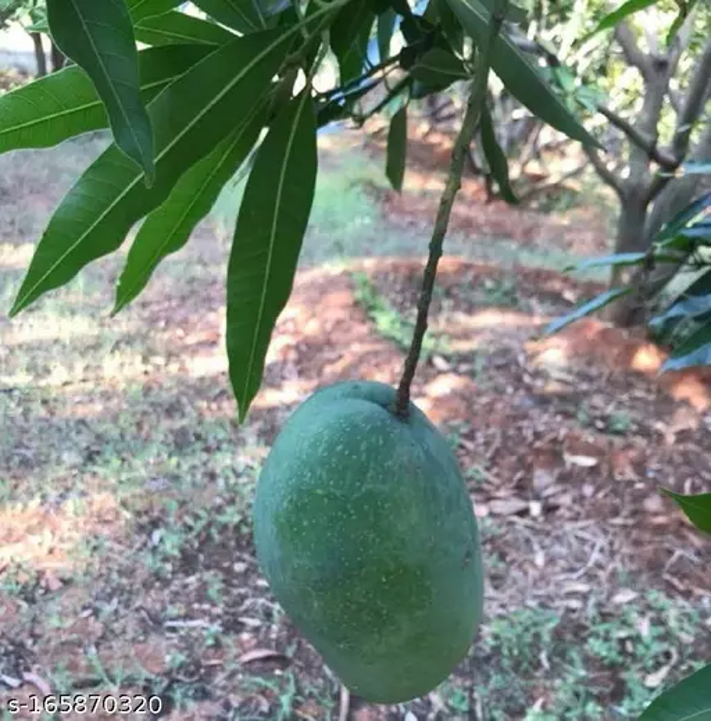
> Guess how far the green mango at pixel [371, 542] is from the lens.
1. 0.58m
2. 0.98m
1
> I'm wondering how far the green mango at pixel [371, 542] is from the spot at pixel [372, 424].
1. 0.01m
2. 0.11m
3. 0.05m
4. 0.02m
3
> Estimate the extra distance from the camera to the mango leaf at pixel [268, 242] compared with the spot at pixel [53, 3].
1. 0.52m
2. 0.25m
3. 0.12m
3
> What's the camera depth reading for the spot at pixel [84, 2]?
1. 0.08m
2. 0.28m
3. 0.51m
4. 0.15m
3
> Quick one: depth of the spot at pixel [313, 461]?
1. 2.62m
2. 5.49m
3. 1.25m
4. 0.60m
4
> What distance is there between the mango leaf at pixel [268, 242] and the spot at pixel [53, 3]?
1. 0.73m
2. 0.16m
3. 0.34m
2
